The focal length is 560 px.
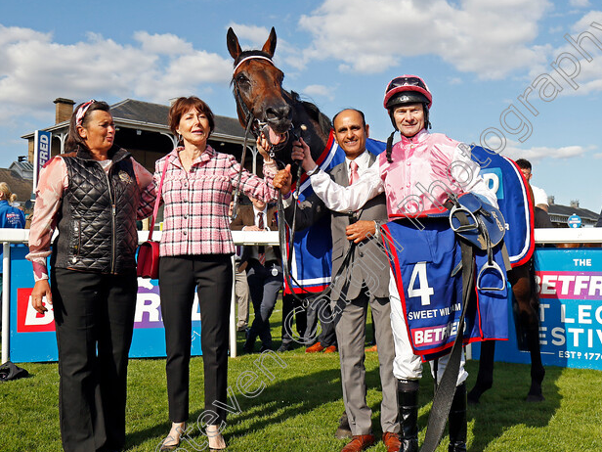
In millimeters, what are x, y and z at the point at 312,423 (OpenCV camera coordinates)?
(80, 1401, 3963)

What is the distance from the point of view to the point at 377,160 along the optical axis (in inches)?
132

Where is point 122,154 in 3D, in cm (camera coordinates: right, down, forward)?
(-112, -45, 351)

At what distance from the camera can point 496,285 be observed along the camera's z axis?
2950 mm

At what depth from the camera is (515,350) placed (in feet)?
20.7

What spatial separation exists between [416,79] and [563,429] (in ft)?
8.44

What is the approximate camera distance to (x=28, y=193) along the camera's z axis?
3772 cm

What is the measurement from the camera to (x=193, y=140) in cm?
355

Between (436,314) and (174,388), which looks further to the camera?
(174,388)

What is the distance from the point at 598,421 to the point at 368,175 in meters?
2.48

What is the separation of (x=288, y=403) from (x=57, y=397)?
6.25ft

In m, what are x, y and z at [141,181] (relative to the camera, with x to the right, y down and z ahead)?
(-1.05, -0.29, 3.65)

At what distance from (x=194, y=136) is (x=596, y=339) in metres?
4.65

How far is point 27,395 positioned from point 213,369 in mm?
2032

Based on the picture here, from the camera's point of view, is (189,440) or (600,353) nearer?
(189,440)

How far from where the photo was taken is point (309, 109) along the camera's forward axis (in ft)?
12.5

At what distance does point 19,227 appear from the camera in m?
7.06

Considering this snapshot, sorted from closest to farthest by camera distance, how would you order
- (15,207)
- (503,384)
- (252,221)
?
(503,384) → (15,207) → (252,221)

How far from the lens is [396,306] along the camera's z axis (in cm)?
303

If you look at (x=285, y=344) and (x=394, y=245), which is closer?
(x=394, y=245)

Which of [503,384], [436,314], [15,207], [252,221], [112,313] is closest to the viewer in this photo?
[436,314]

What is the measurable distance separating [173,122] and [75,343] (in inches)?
58.6

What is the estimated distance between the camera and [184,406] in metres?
3.51
